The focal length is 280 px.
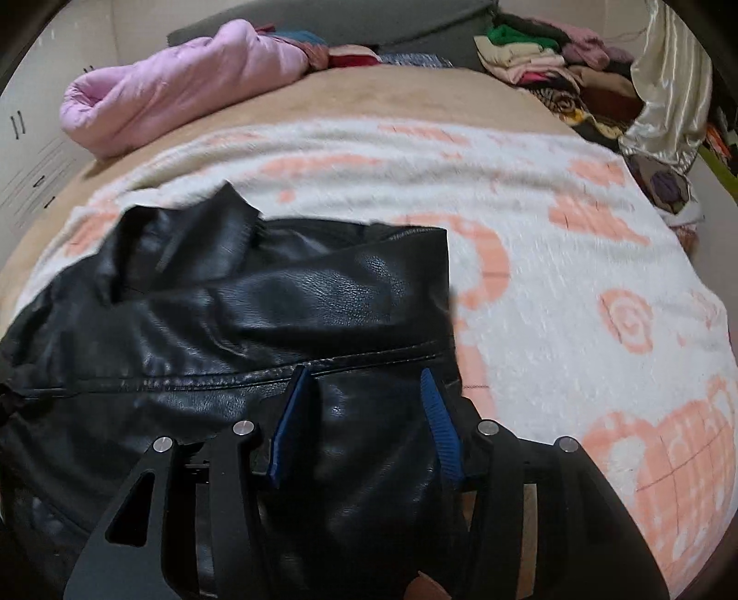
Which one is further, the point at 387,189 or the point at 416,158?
the point at 416,158

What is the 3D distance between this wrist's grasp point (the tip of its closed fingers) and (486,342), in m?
0.071

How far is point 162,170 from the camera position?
294mm

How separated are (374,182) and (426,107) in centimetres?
36.5

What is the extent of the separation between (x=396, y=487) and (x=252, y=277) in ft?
0.354

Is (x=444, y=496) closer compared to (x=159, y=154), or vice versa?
(x=444, y=496)

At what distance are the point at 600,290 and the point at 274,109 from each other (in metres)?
0.675

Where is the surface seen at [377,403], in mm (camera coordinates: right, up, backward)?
(4, -38, -103)

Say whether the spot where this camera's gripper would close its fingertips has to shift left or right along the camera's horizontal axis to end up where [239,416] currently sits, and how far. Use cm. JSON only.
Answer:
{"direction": "left", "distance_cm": 5.3}

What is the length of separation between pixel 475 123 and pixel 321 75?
85.4cm

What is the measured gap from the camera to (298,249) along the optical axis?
0.177m

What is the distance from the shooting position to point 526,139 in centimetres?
35.6

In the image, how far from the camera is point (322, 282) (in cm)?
12.1

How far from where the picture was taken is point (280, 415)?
8.1cm

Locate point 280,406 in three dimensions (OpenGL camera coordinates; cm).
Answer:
(-2.8, -3.4, -8.6)

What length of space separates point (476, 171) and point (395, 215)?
113 millimetres

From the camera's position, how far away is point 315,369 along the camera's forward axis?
10.9 centimetres

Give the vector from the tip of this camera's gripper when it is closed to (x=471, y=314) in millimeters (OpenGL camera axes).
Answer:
(61, 30, -31)

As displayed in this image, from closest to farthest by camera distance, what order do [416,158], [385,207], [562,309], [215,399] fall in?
[215,399], [562,309], [385,207], [416,158]

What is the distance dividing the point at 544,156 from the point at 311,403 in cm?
43.0

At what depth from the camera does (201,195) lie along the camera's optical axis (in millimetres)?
250

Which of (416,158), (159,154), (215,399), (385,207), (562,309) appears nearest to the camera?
(215,399)

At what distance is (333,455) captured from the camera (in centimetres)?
9.0

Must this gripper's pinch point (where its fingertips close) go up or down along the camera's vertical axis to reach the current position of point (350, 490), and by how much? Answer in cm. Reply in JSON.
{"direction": "down", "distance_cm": 2.8}

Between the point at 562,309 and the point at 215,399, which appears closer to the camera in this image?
the point at 215,399

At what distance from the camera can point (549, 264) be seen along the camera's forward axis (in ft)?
0.592

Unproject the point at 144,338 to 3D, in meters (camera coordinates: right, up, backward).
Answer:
(-0.115, -0.018, -0.112)
